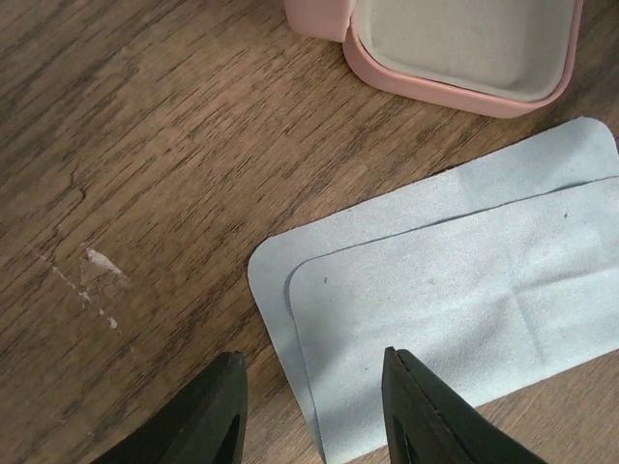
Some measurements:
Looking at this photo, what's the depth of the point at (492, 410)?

About 5.0 inches.

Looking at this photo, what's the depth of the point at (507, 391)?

About 4.9 inches.

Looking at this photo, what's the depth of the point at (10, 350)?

About 4.1 inches.

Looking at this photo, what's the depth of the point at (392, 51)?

About 4.6 inches.

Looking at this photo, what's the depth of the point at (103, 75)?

About 4.2 inches.

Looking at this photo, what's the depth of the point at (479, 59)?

About 4.8 inches.

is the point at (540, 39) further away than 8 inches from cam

No.

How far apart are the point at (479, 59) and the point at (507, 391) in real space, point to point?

About 4.3 inches.

